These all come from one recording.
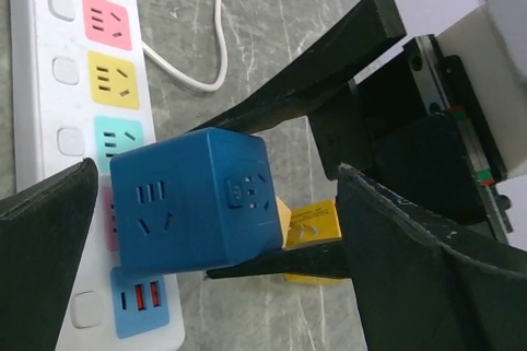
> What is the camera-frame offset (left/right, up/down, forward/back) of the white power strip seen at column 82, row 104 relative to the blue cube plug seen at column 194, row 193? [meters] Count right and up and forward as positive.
-0.067, 0.041, 0.057
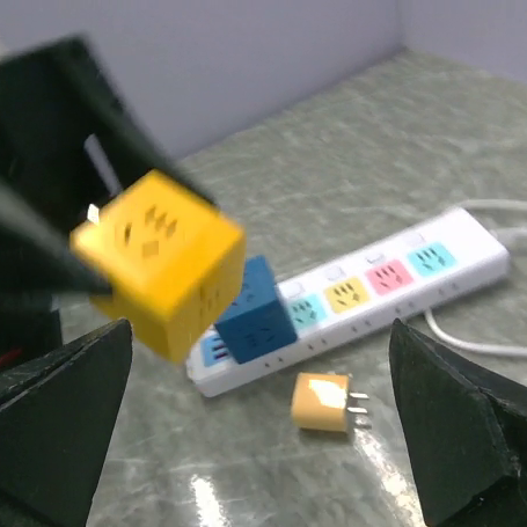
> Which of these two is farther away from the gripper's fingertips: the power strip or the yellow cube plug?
power strip
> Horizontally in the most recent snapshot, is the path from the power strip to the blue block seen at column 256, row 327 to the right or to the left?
left
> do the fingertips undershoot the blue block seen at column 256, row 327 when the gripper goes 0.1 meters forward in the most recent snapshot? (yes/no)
yes
